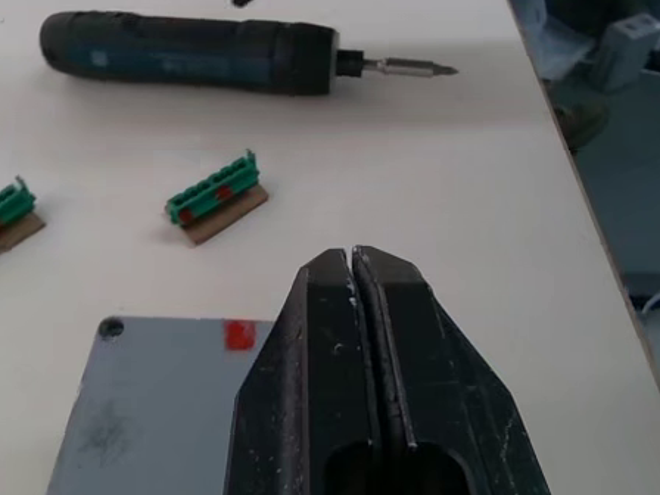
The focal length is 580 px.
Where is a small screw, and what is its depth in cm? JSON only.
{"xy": [112, 327], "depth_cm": 17.3}
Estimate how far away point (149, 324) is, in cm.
17.1
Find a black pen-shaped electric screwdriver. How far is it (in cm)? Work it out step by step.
Location: (276, 58)
Edge pixels: (40, 39), (455, 70)
Apparent span = √((455 - 40)² + (70 - 39)²) = 416 px
Physical span ≈ 23.5 cm
Depth = focal length × physical span / apparent span = 580 × 23.5 / 416 = 32.8 cm
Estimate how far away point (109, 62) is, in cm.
31.4
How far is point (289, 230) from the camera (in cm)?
26.5
